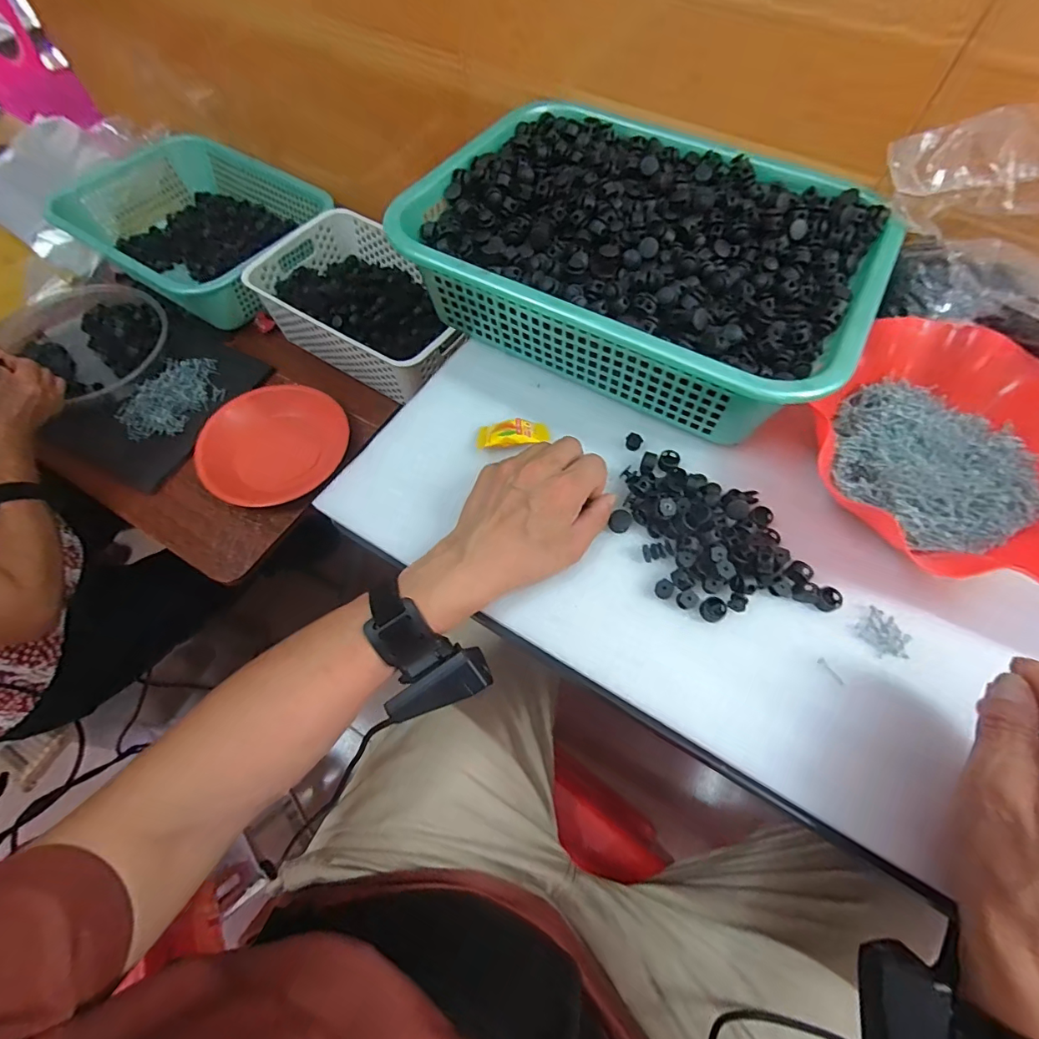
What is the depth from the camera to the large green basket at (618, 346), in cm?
43.6
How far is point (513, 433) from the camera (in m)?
0.406
